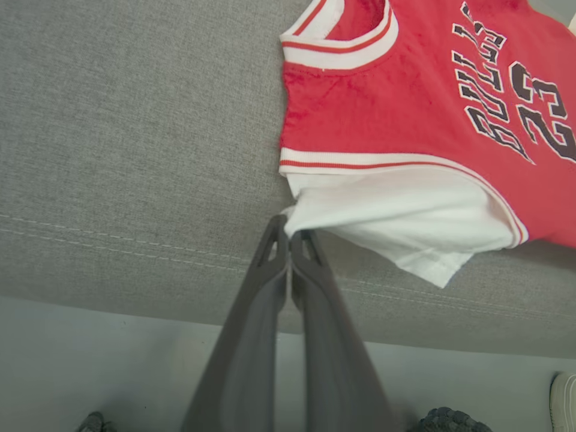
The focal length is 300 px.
### Which is farther from the spot the photo was taken from, pixel (269,37) or the smooth pale floor near (46,360)? Reply in plain English.
In terms of distance to the camera, between pixel (269,37) and the smooth pale floor near (46,360) the larger belongs to the smooth pale floor near (46,360).

### Which is farther from the spot the photo was taken from, pixel (511,24) or pixel (325,51)? Reply in plain English.
In terms of distance to the camera, between pixel (511,24) and pixel (325,51) the larger belongs to pixel (511,24).

### Which is farther from the spot the photo was taken from, pixel (145,403) or pixel (444,18)? Reply in plain English.
In terms of distance to the camera, between pixel (145,403) and pixel (444,18) the larger belongs to pixel (145,403).

